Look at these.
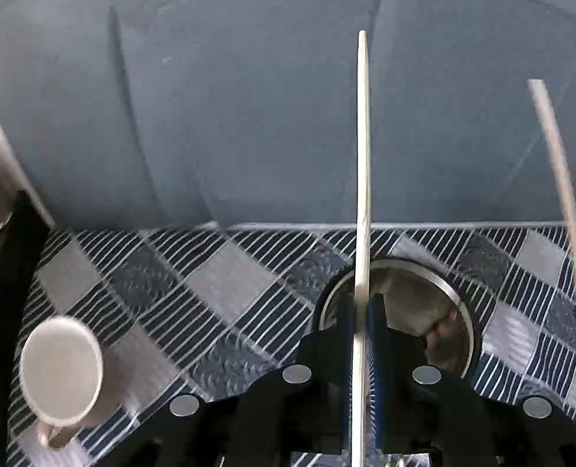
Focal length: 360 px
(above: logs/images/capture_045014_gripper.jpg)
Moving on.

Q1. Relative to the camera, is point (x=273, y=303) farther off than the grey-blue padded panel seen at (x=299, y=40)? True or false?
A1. true

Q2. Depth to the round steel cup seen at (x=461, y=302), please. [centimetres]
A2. approx. 21.5 centimeters

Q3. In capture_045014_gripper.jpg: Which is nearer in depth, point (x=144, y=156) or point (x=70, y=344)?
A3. point (x=70, y=344)

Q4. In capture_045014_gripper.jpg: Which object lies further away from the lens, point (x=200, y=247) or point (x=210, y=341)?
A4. point (x=200, y=247)

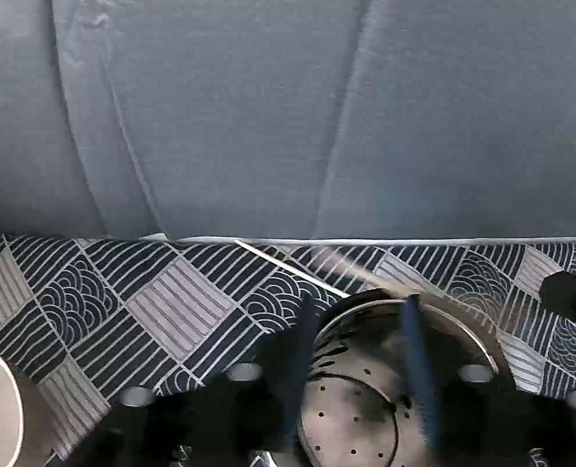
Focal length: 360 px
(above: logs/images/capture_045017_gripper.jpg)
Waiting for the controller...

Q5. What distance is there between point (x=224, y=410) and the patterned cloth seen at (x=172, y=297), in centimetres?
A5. approx. 25.8 centimeters

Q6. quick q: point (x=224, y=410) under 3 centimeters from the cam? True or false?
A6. false

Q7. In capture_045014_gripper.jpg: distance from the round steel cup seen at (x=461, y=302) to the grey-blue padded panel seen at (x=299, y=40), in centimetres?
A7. approx. 22.0 centimeters

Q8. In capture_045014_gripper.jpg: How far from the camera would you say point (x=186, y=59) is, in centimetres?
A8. approx. 25.3 centimeters

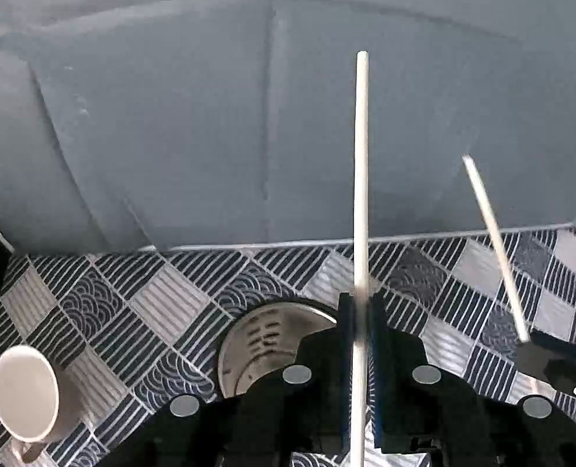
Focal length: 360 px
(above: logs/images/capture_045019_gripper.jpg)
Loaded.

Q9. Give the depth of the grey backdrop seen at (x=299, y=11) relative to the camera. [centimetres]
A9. approx. 21.4 centimeters

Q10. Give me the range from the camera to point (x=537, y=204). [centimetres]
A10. approx. 44.2 centimeters

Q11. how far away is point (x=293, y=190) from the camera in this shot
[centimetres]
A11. approx. 37.8 centimeters

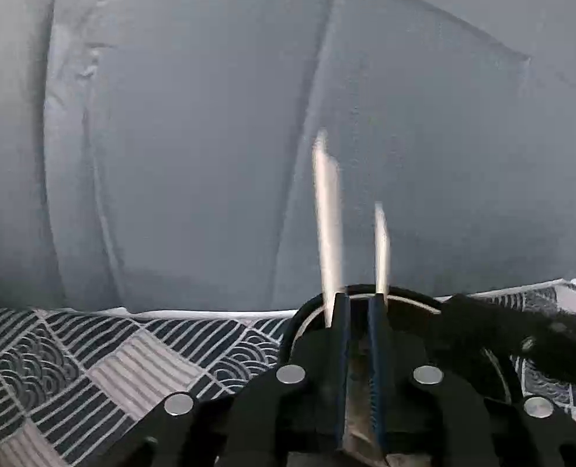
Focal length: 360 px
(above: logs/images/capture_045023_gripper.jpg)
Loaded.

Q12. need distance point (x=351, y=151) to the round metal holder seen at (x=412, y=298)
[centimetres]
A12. approx. 14.8 centimeters

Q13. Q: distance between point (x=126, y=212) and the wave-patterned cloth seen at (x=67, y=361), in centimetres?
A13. approx. 14.5 centimeters

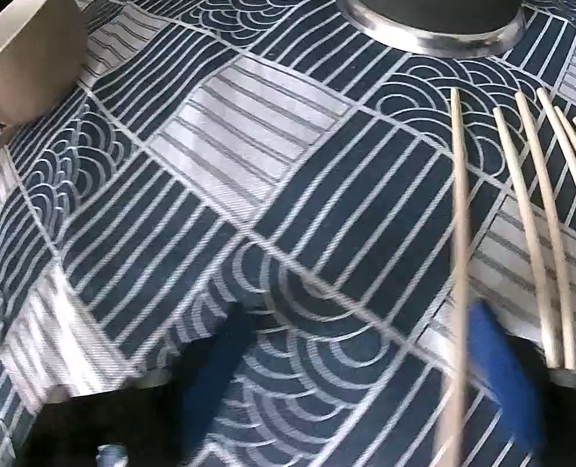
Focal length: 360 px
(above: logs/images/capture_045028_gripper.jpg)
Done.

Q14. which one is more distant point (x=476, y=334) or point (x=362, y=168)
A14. point (x=362, y=168)

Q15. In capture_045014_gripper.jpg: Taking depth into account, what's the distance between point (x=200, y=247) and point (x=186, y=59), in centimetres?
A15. approx. 22.5 centimeters

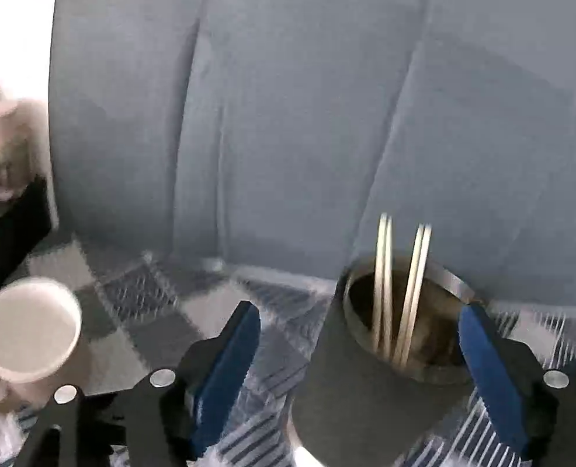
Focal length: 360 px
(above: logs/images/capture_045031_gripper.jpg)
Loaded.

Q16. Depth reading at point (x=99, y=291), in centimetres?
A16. approx. 36.1 centimeters

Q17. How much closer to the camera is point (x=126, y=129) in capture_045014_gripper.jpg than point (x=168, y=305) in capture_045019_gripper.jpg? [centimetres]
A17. 9.6 centimeters

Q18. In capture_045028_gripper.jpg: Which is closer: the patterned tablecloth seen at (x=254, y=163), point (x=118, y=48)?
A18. the patterned tablecloth seen at (x=254, y=163)

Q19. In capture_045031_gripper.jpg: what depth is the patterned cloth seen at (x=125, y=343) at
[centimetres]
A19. approx. 31.6 centimeters

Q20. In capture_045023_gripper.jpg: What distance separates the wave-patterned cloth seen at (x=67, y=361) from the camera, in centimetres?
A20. approx. 26.1 centimeters

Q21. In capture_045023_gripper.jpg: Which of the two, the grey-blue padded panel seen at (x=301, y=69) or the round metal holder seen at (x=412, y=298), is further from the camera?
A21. the grey-blue padded panel

